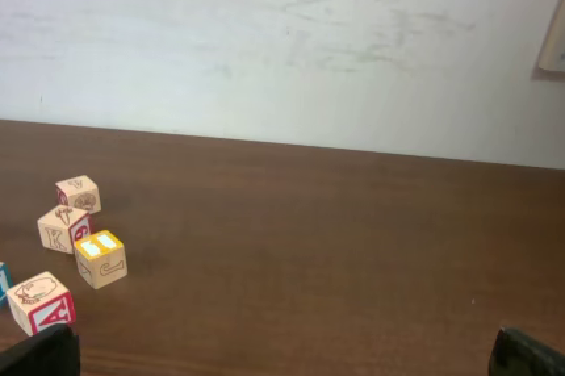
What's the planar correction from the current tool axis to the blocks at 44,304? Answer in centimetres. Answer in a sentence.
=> The alignment correction needed for the blocks at 44,304 in gripper coordinates is 16.4 centimetres left and 11.9 centimetres down.
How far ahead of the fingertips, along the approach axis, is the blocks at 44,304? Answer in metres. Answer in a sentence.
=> In the pointing direction, the distance still to close between the jaws and the blocks at 44,304 is 0.158 metres.
